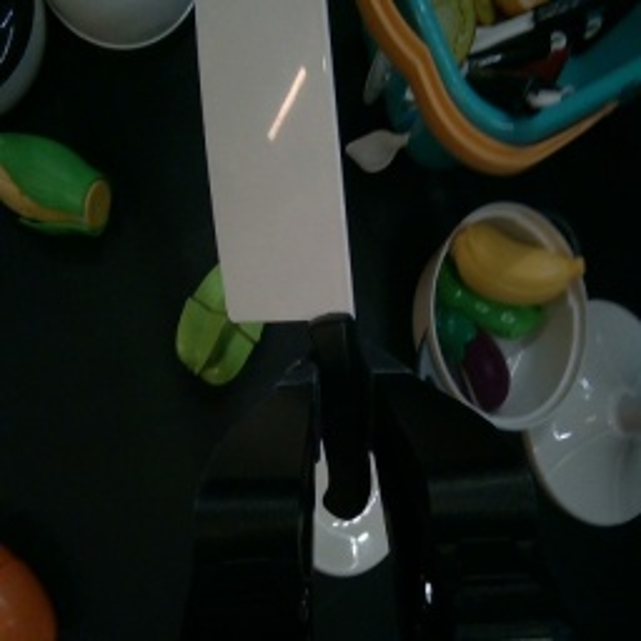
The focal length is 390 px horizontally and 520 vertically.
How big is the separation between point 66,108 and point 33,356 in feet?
0.448

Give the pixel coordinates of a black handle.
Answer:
[341, 404]

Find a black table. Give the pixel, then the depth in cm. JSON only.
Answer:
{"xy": [126, 354], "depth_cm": 27.1}

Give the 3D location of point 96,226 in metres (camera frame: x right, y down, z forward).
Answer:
(-0.154, -0.047, 0.265)

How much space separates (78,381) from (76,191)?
95 mm

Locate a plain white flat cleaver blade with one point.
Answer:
(269, 158)

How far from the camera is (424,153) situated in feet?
1.036

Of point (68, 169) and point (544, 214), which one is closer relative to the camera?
point (68, 169)

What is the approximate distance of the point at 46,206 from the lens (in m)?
0.251

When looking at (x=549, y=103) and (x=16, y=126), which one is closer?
(x=549, y=103)

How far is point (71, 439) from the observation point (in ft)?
0.850

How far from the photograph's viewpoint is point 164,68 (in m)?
0.300

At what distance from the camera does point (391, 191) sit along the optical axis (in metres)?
0.330

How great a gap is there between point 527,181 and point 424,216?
104mm

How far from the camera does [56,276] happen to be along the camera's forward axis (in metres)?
0.270

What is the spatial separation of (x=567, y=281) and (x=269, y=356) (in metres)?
0.226

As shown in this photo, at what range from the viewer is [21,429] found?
0.835ft

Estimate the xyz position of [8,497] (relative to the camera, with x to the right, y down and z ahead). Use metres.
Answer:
(-0.201, 0.086, 0.249)

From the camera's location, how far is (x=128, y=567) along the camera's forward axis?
10.11 inches

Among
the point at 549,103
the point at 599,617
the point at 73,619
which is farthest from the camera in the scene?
the point at 599,617
